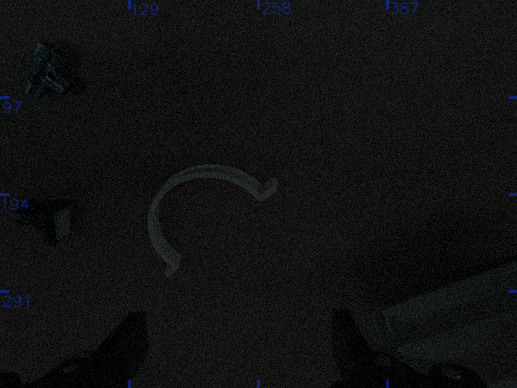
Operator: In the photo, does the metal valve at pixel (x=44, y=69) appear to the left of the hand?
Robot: yep
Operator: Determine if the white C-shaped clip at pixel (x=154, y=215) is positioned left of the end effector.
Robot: yep
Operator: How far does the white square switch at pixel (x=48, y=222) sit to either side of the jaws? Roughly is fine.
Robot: left: 242mm
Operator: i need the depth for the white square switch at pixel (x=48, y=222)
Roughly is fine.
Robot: 368mm
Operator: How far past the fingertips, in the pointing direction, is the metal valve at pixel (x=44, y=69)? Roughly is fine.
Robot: 154mm
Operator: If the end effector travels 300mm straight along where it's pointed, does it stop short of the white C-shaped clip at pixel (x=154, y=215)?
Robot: nope
